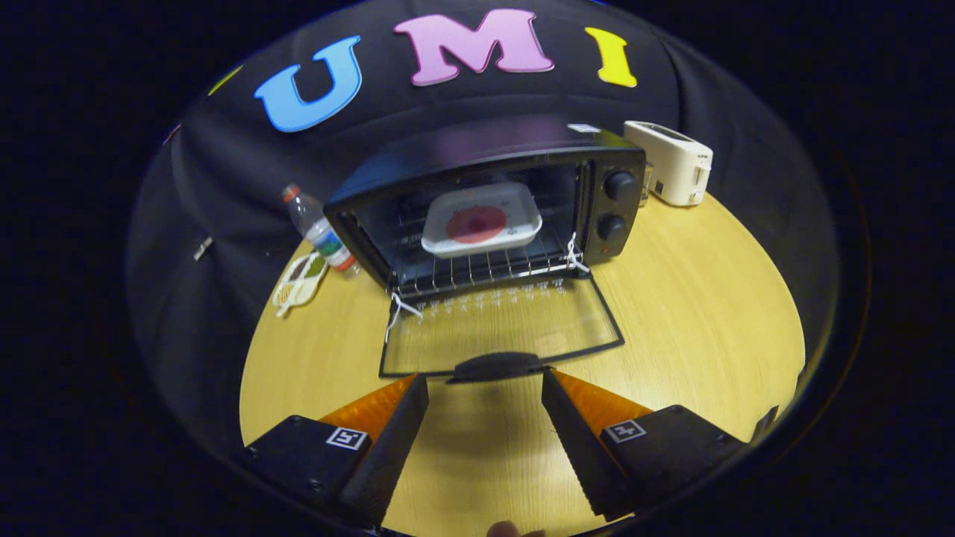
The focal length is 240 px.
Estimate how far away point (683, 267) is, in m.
0.303
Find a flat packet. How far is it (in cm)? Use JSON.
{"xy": [300, 283], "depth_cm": 42.8}
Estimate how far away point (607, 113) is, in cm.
49.5
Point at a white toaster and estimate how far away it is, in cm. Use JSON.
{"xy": [671, 162], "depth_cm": 31.5}
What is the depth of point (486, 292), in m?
0.339
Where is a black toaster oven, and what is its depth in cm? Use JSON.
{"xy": [492, 209], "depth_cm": 33.6}
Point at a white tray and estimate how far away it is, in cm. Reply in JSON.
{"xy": [515, 237], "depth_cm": 28.5}
